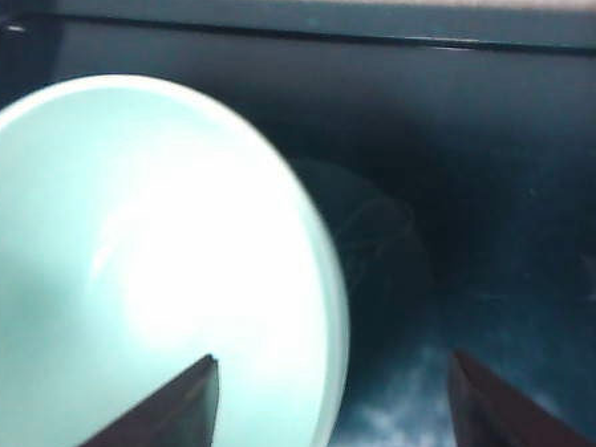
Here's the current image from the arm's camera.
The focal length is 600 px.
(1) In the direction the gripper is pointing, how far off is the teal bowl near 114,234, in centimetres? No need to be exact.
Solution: 7 centimetres
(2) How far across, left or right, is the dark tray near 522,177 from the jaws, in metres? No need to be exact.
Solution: Right by 0.05 metres
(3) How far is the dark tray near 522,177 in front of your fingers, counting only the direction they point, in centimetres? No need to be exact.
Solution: 5 centimetres
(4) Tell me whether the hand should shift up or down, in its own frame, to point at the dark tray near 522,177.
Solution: Up
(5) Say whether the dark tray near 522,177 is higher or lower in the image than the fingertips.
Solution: Higher
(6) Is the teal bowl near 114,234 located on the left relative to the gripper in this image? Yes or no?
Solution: Yes
